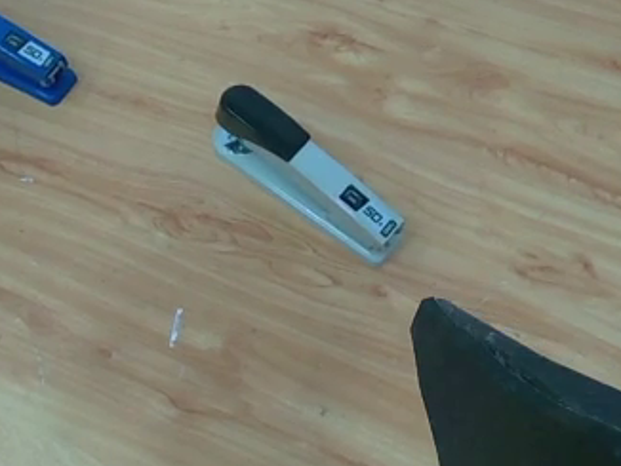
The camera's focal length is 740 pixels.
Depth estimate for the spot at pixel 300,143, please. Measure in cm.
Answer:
It's 48.3 cm away.
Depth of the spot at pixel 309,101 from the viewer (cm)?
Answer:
56.0 cm or so.
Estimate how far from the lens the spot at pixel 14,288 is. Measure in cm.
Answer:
About 48.0 cm from the camera.
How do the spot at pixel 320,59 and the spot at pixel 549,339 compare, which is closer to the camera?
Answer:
the spot at pixel 549,339
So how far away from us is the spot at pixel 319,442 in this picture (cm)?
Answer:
45.6 cm, roughly.
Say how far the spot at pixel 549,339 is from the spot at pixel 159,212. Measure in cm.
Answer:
Roughly 27.2 cm in a straight line.
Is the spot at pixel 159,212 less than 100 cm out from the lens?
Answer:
yes
